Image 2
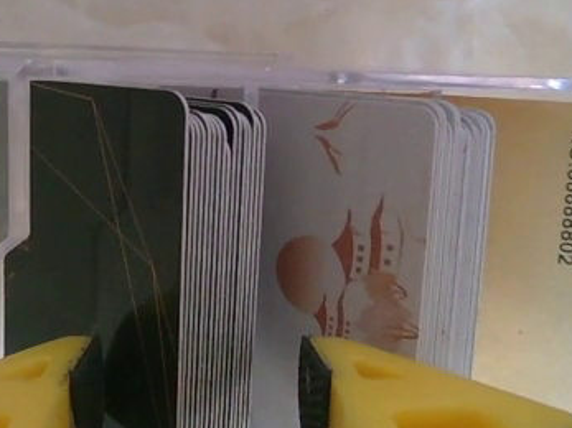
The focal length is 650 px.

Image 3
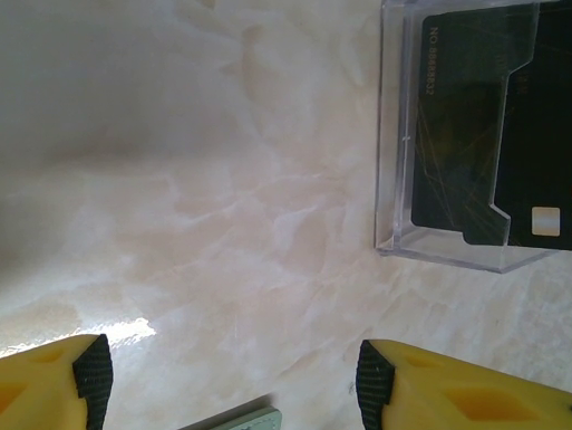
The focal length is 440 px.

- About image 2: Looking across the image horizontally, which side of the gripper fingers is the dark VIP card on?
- Left
